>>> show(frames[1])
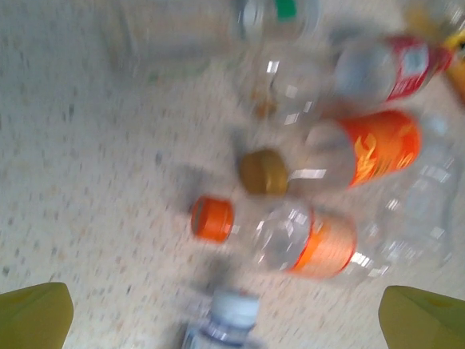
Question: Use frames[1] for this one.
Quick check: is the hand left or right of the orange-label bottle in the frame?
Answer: Left

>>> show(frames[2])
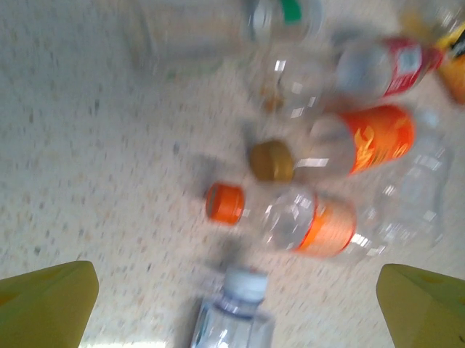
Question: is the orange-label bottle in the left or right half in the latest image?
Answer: Right

